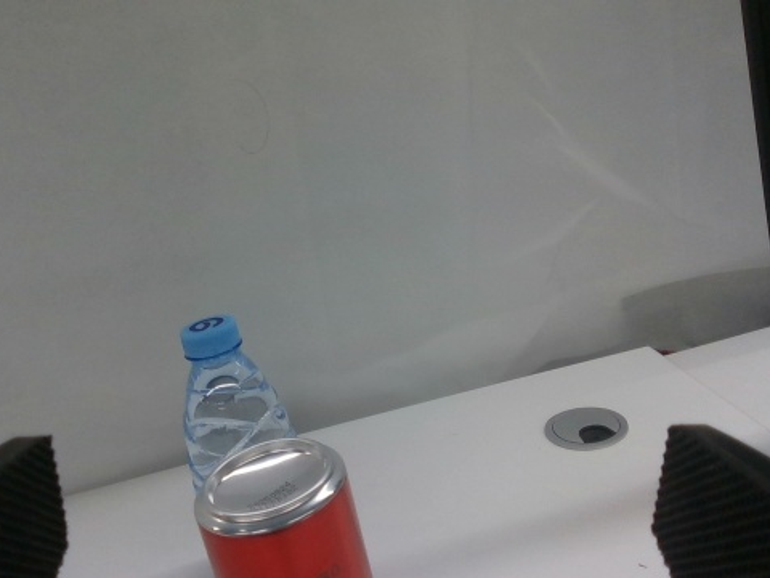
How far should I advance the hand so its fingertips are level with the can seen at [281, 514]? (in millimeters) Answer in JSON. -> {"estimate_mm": 139}
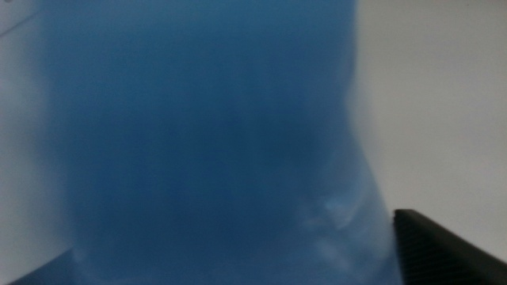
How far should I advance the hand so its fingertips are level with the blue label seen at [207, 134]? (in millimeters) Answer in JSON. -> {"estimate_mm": 99}
